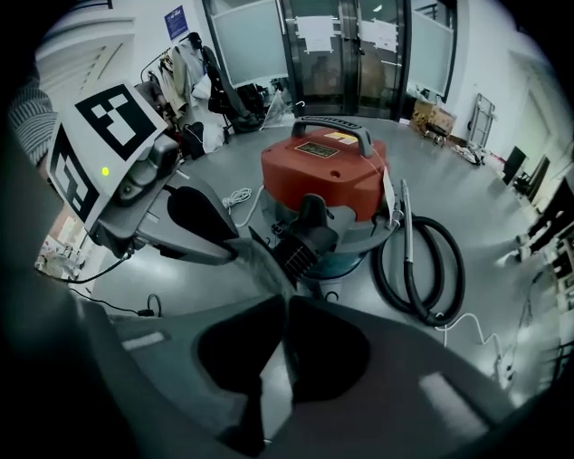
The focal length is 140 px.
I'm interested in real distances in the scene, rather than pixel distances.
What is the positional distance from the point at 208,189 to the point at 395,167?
1.264 metres

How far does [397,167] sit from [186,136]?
2.237m

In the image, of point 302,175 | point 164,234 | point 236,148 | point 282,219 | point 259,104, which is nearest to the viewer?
point 164,234

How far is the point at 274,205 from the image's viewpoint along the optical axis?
228mm

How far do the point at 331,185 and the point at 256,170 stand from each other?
3.301 feet

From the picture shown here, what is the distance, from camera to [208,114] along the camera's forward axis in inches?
51.52

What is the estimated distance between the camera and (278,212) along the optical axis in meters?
0.232

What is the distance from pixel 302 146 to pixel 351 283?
0.470 meters

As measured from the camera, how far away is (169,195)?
10.2cm

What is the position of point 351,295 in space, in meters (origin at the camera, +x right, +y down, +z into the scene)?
(0.229, 0.236, 0.433)

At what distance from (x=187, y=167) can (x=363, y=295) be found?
203.5cm

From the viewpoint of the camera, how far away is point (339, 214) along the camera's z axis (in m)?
0.164

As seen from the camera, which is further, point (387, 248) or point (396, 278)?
point (387, 248)

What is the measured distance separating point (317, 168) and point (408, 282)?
1.644ft

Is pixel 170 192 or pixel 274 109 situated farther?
pixel 274 109

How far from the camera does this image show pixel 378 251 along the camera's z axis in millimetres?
470

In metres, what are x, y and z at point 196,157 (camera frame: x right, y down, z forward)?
(-1.178, -0.934, 1.455)

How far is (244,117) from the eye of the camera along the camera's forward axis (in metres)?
1.491

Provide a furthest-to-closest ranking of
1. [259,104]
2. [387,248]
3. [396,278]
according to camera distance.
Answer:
1. [259,104]
2. [387,248]
3. [396,278]

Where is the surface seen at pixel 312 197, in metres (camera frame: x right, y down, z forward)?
(0.025, -0.030, 0.127)

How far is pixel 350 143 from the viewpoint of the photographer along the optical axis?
0.197 metres

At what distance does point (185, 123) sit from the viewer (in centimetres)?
129.0

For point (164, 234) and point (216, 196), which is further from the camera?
point (216, 196)
